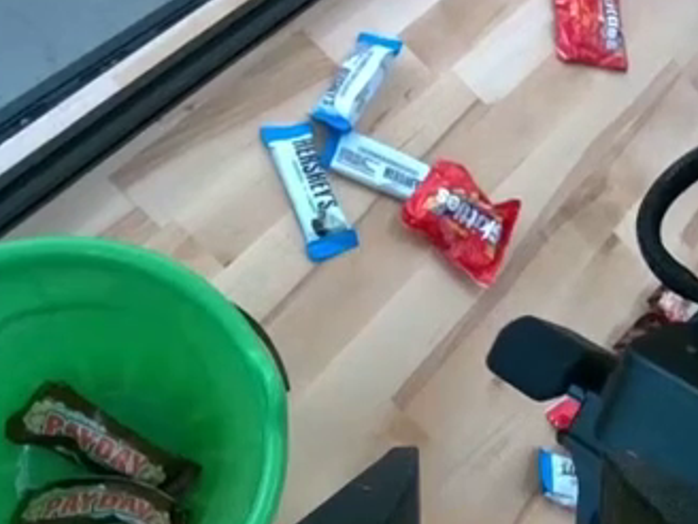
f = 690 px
does the gripper need to shift left to line up with the green basket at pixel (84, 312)
A) Yes
B) No
A) Yes
Is the brown candy at pixel (64, 424) beyond where the jaws end up after a 30 centimeters advance along their pointing direction?
A) Yes
B) No
B) No
Along the approach axis only, how far from the fingertips to the green basket?
A) 2.1 centimeters
B) 4.6 centimeters
C) 21.2 centimeters
D) 9.9 centimeters
C) 21.2 centimeters
